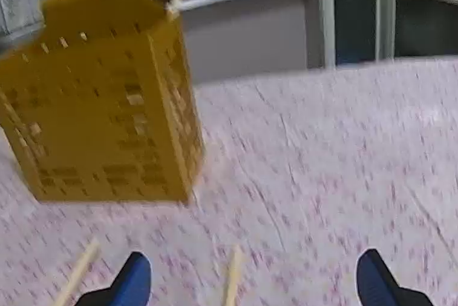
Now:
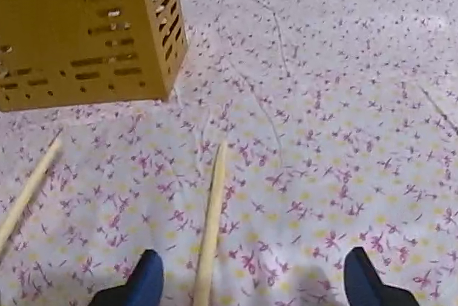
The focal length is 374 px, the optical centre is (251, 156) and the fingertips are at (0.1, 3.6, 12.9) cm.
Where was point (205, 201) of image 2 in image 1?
[221, 298]
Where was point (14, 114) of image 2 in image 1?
[51, 206]
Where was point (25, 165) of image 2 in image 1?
[66, 257]
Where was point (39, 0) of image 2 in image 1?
[73, 114]
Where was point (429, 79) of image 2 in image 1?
[417, 178]
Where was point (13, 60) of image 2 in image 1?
[50, 161]
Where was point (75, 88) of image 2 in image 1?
[107, 189]
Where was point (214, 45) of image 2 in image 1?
[228, 150]
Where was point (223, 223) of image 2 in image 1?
out of view
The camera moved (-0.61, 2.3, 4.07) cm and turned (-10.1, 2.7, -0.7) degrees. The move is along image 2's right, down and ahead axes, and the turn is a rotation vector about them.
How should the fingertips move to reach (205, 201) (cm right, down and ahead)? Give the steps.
Same point in image 1: (221, 298)
Lens distortion: too large to triangulate
Depth ≈ 17.4 cm
Right of the camera = (x − centre x) × depth / focal length = (205 − 251) × 17.4 / 374 = -2.1 cm
Down from the camera = (y − centre y) × depth / focal length = (201 − 156) × 17.4 / 374 = 2.1 cm
Offset = (right, down, depth) − fingertips = (-2.1, 2.1, 17.4) − (0.1, 3.6, 12.9) = (-2.2, -1.5, 4.5) cm
Would closing now pinch that exact spot? no
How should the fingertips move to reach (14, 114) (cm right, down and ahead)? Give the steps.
Same point in image 1: (51, 206)
Lens distortion: too large to triangulate
Depth ≈ 24.8 cm
Right of the camera ≈ -18.5 cm
Down from the camera ≈ -3.3 cm
Offset = (right, down, depth) − fingertips = (-18.5, -3.3, 24.8) − (0.1, 3.6, 12.9) = (-18.6, -6.9, 11.9) cm
Would closing now pinch that exact spot? no
